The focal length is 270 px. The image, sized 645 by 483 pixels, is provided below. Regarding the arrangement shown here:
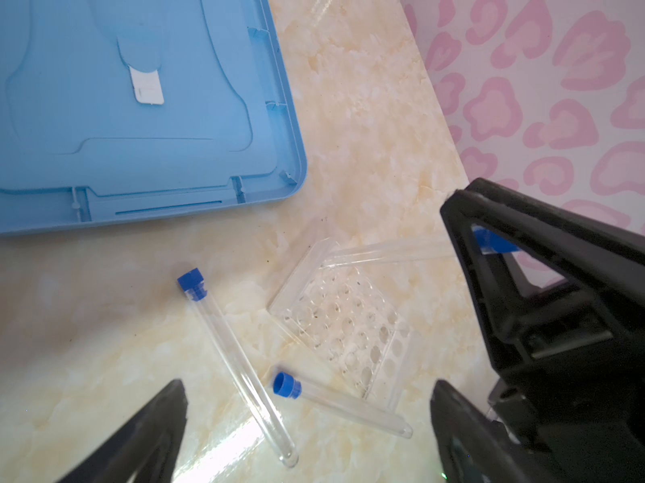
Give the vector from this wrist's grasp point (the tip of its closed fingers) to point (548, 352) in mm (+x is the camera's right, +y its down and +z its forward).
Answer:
(96, -9, 19)

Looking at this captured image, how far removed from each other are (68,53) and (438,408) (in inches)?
11.23

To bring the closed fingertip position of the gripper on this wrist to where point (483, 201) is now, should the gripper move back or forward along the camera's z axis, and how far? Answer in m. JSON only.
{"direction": "forward", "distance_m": 0.032}

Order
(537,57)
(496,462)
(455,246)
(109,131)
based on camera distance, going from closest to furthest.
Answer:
(496,462) < (455,246) < (109,131) < (537,57)

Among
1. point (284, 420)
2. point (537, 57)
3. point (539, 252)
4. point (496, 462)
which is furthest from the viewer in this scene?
point (537, 57)

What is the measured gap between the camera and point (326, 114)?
1.008 ft

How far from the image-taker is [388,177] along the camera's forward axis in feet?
1.14

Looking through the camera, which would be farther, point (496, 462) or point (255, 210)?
point (255, 210)

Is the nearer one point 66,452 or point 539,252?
point 539,252

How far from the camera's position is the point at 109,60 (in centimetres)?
18.8

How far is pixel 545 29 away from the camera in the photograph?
0.39 meters

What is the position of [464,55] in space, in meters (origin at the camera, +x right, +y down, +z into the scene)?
(0.233, -0.288, 0.463)

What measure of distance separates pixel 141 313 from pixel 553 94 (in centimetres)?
55.7

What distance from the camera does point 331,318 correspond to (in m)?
0.26

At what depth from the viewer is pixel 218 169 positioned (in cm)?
21.9

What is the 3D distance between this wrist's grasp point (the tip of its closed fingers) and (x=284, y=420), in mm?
151

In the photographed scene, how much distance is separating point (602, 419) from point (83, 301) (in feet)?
0.83

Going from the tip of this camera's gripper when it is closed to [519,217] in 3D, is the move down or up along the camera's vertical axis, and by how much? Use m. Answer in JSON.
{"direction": "up", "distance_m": 0.060}

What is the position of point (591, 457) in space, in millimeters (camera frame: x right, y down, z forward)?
(93, 70, 100)

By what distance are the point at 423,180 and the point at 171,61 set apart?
0.32m

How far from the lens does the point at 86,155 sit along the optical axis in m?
0.17

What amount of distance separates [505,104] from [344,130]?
0.989ft

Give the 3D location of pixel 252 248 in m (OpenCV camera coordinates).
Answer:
(-0.060, 0.006, 0.229)

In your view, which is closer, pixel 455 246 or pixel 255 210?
pixel 455 246

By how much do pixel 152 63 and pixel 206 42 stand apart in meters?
0.06

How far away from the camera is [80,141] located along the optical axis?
16.9 centimetres

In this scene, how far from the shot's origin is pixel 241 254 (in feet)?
0.73
